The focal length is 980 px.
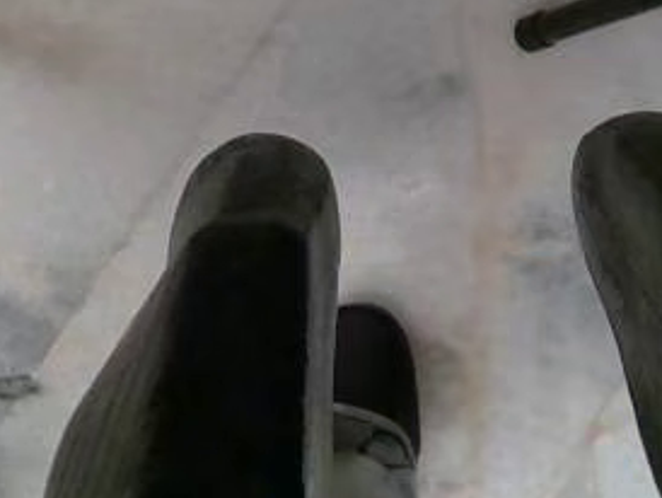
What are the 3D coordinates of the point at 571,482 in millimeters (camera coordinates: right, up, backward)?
(153, -148, -643)

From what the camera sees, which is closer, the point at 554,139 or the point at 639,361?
the point at 639,361

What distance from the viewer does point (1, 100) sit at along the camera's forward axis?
2.153ft

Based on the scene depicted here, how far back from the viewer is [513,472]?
0.646m

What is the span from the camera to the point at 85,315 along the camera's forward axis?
65.9 cm

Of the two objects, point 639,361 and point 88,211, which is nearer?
point 639,361

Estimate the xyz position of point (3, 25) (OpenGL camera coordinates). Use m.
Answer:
(-0.225, 0.152, -0.654)

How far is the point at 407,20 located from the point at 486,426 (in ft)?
0.886

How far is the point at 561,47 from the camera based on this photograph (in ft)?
2.064

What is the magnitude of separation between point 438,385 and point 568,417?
0.086 m

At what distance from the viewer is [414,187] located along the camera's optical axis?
0.640 metres

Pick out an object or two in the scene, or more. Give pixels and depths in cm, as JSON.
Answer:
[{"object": "pale tiled floor", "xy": [64, 39], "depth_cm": 65.1}]

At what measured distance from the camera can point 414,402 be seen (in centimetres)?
61.1

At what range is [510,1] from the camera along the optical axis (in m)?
0.629

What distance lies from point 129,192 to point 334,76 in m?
0.157

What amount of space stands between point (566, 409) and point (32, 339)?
1.160ft

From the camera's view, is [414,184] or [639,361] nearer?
[639,361]

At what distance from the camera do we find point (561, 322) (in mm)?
637
